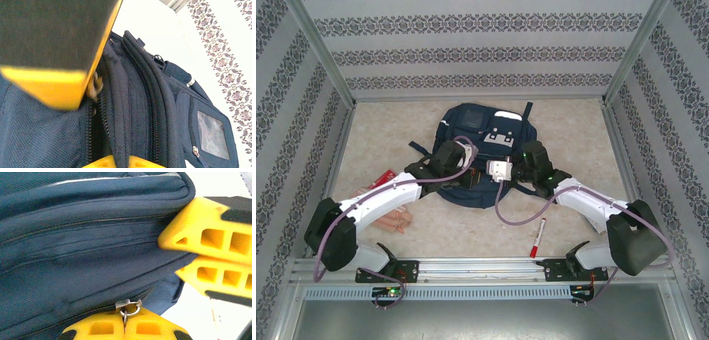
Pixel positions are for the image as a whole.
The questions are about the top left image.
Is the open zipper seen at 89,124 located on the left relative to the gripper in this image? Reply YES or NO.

YES

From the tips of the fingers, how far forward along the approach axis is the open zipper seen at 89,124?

About 2.1cm

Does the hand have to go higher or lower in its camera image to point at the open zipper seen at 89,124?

Up

